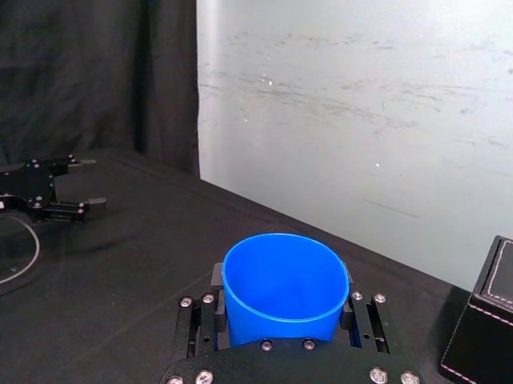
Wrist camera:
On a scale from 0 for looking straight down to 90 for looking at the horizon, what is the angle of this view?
Around 65 degrees
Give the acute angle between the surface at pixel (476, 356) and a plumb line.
Around 1 degree
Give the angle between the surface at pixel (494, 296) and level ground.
Around 2 degrees
